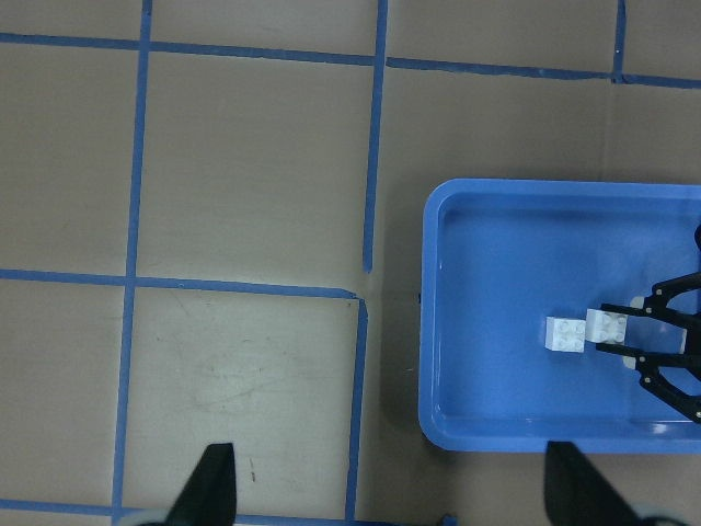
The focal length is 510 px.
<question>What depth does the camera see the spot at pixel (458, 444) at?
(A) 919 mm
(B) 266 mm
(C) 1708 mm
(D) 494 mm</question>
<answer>D</answer>
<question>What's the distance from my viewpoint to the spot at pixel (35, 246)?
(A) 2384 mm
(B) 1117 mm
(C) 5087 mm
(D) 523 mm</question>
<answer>D</answer>
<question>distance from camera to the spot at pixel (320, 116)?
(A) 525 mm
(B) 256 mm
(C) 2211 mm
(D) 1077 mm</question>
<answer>A</answer>
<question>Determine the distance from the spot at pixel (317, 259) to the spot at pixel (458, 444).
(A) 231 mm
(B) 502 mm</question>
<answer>A</answer>
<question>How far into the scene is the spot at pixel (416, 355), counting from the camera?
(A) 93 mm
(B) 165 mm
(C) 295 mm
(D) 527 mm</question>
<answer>D</answer>
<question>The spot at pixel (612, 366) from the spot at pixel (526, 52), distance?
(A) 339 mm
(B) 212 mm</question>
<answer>A</answer>
